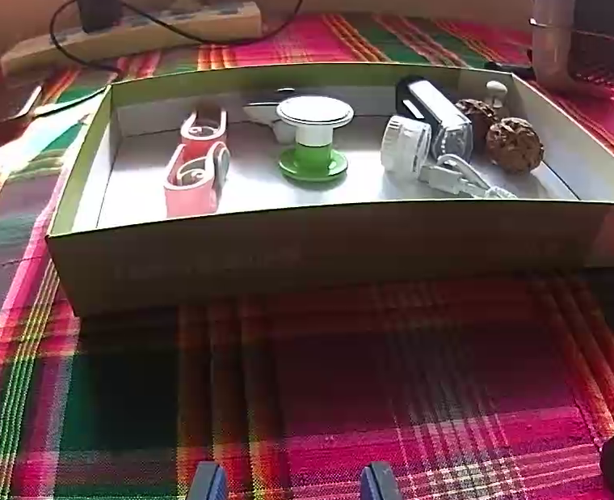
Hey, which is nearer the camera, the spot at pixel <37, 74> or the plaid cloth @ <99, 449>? the plaid cloth @ <99, 449>
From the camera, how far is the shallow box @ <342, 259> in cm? 16.6 cm
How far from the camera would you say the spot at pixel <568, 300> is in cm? 17.7 cm
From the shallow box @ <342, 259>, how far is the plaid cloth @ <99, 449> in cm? 9.7 cm
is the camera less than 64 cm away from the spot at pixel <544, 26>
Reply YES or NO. YES
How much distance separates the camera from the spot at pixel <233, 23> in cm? 43.2 cm
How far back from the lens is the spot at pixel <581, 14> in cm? 32.9 cm
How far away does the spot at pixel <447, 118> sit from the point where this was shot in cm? 23.6 cm
